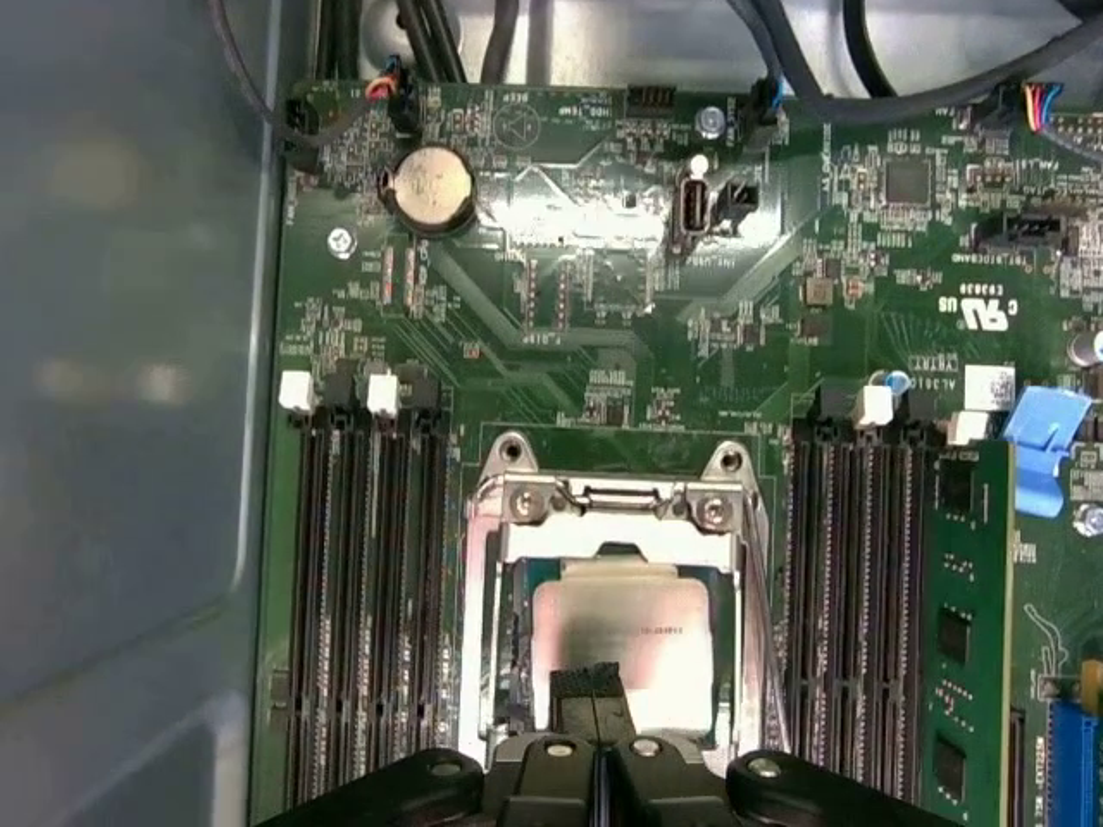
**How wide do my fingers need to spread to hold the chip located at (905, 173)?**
About 1.1 centimeters.

